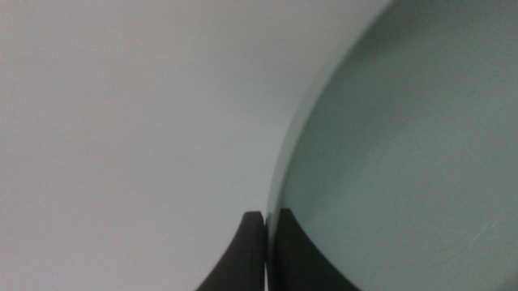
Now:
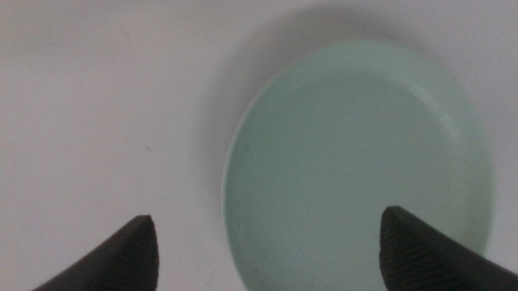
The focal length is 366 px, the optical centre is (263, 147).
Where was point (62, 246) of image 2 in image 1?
[187, 103]
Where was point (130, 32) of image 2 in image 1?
out of view
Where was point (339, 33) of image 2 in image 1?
out of view
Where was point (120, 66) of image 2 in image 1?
out of view
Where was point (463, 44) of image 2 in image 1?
out of view
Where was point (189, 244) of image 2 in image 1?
[284, 124]
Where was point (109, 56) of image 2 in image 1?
out of view
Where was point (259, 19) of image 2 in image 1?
out of view
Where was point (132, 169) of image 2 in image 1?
[250, 51]
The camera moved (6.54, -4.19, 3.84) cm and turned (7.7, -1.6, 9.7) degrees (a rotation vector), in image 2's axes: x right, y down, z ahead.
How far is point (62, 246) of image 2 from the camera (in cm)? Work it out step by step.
Same point in image 1: (187, 103)
Lens distortion: small
Corrected for the turn = (187, 103) rotated by (-7.7, 1.6, -9.7) degrees = (196, 165)
Parallax in x = 196 − 62 = 134 px
Pixels from centre = 196 − 263 = -67 px
Depth = (focal length × move right − pixels from centre × move ahead) / parallax = (366 × 6.54 − (-67) × 3.84) / 134 = (2393.64 − (-257.28)) / 134 = 2650.92 / 134 = 19.8 cm
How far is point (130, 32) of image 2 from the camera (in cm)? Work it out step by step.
Same point in image 1: out of view, so can't triangulate
Depth ≈ 21.7 cm
